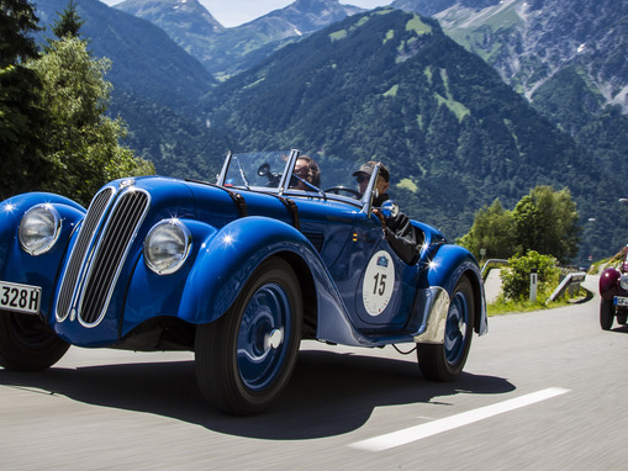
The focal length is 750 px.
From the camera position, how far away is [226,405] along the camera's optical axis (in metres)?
3.89

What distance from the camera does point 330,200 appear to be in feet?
18.7

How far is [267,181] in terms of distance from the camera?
5.67m

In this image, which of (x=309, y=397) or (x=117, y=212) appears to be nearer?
(x=117, y=212)

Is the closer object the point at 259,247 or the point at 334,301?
the point at 259,247

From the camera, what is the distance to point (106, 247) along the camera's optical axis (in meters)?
4.06

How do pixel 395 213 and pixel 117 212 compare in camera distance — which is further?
pixel 395 213

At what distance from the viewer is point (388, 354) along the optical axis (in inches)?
322

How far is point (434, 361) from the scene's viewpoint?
610cm

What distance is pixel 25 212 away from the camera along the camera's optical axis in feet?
15.2

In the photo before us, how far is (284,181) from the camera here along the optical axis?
5.62 metres

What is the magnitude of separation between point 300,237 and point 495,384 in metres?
2.88

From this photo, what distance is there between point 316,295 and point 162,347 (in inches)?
39.4

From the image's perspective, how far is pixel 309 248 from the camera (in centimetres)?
438

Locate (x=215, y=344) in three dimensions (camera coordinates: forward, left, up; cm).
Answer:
(376, 50, -55)

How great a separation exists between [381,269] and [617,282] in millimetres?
9872

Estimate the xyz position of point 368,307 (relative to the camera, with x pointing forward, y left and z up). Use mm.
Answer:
(5513, -399, -532)

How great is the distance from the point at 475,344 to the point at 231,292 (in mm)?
6499

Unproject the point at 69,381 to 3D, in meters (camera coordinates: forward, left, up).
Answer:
(4.64, 1.53, -0.92)

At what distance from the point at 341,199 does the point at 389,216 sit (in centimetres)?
53

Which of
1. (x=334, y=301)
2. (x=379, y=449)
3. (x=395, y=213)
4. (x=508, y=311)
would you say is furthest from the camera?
(x=508, y=311)

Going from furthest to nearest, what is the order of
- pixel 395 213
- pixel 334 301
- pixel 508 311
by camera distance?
1. pixel 508 311
2. pixel 395 213
3. pixel 334 301

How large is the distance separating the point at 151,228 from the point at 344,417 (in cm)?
156
